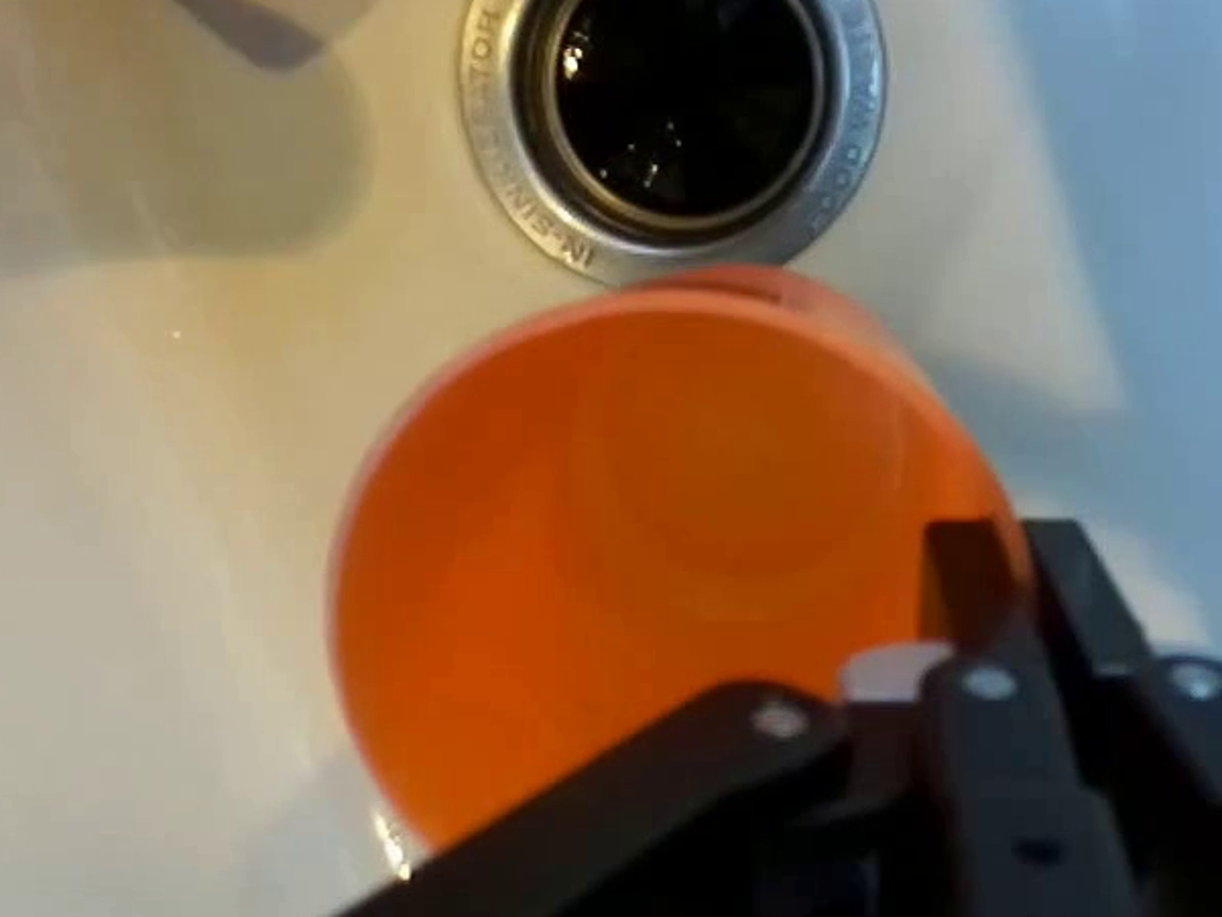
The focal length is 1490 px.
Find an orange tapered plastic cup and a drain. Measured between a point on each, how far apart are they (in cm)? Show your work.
Orange tapered plastic cup: pixel (649, 562), depth ≈ 20.5 cm
Drain: pixel (667, 74), depth ≈ 41.1 cm
Offset across the image ≈ 12.1 cm
Depth offset = 41.1 - 20.5 = 20.6 cm
Distance = √(offset across the image² + depth offset²) = √(12.1² + 20.6²) = 23.9 cm
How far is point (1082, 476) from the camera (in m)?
0.42
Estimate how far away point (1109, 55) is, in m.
0.39
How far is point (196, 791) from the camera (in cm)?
39.7
